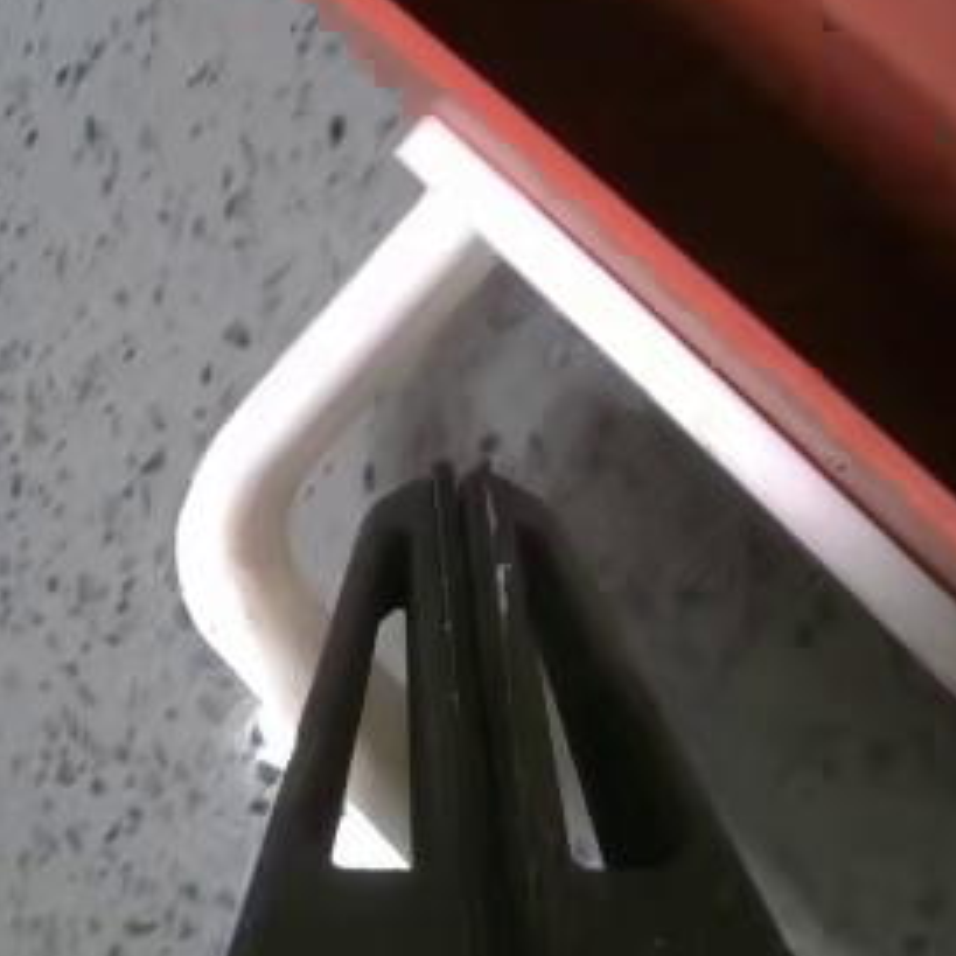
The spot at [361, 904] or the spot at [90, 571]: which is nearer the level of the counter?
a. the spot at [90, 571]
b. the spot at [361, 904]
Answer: a. the spot at [90, 571]
